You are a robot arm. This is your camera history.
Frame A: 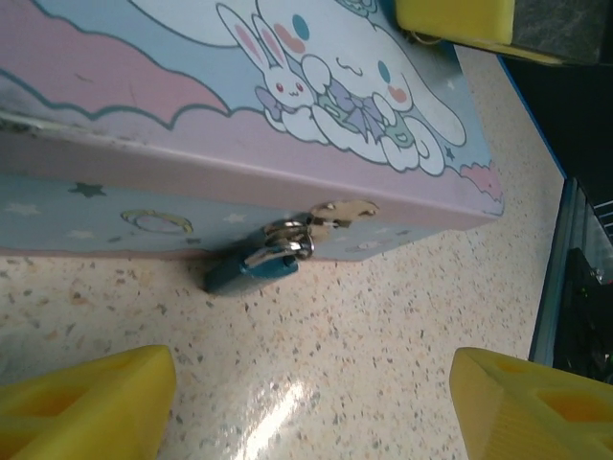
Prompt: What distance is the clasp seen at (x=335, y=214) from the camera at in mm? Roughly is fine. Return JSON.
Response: {"result_mm": 105}

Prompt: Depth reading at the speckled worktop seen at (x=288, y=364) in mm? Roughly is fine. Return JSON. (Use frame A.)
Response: {"result_mm": 148}

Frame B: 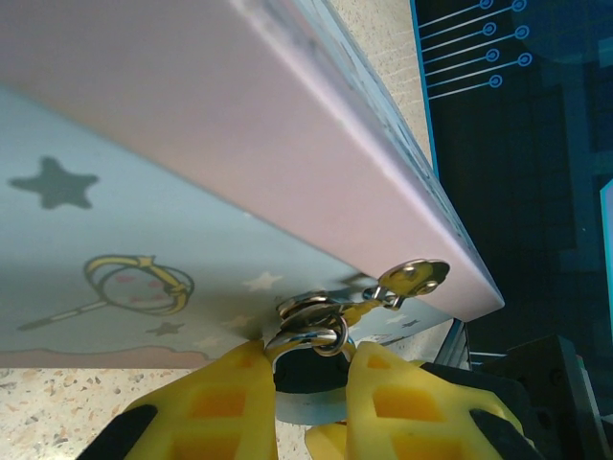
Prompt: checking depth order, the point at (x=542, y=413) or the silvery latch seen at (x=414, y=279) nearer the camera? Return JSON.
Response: {"result": "silvery latch seen at (x=414, y=279)"}

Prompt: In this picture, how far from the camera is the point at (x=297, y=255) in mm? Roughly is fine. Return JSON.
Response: {"result_mm": 76}

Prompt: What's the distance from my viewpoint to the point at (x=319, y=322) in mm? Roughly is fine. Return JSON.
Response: {"result_mm": 90}

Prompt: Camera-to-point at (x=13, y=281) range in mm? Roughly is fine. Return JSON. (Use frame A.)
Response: {"result_mm": 102}

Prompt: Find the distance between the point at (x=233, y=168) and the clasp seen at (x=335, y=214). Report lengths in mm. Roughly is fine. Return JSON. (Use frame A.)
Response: {"result_mm": 41}

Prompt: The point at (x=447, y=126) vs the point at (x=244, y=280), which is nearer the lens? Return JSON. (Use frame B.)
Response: {"result": "point at (x=244, y=280)"}

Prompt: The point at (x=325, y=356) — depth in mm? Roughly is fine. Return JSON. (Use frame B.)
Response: {"result_mm": 92}

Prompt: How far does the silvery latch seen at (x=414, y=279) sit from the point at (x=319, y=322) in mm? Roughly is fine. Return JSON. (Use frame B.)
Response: {"result_mm": 25}

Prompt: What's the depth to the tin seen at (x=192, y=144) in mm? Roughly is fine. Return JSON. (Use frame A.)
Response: {"result_mm": 66}

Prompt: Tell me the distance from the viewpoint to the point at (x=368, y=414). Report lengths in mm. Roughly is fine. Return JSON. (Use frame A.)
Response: {"result_mm": 166}

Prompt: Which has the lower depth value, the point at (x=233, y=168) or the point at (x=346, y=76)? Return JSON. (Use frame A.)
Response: {"result": "point at (x=233, y=168)"}

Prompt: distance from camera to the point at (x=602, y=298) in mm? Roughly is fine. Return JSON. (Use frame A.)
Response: {"result_mm": 357}

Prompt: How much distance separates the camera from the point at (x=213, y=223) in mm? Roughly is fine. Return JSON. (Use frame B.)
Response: {"result_mm": 63}

